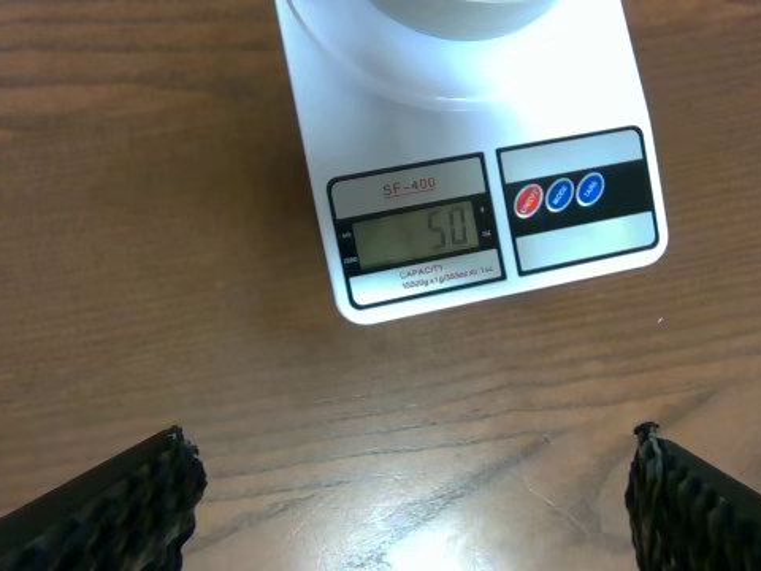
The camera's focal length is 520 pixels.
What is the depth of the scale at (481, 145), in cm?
22.7
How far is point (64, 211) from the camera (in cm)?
21.9
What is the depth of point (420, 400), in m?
0.229
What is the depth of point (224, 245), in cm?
22.5
